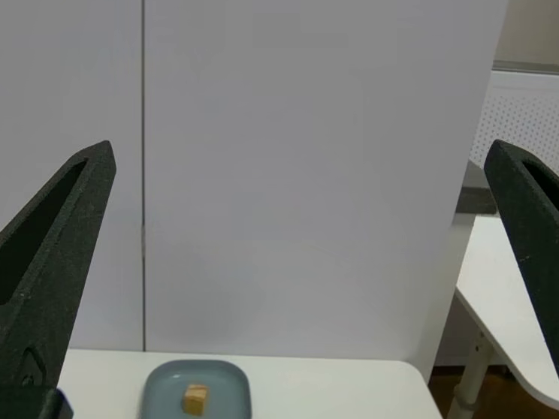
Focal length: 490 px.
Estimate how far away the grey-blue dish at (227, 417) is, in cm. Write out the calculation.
Actual size ≈ 13.8 cm
Opposite edges: (142, 397), (250, 397)
Size in pixels = 250 - 142 = 108 px
Distance = focal length × actual size / size in pixels = 490 × 13.8 / 108 = 62.6 cm
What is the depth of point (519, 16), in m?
3.246
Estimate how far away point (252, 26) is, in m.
0.529
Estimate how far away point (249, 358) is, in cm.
71.3
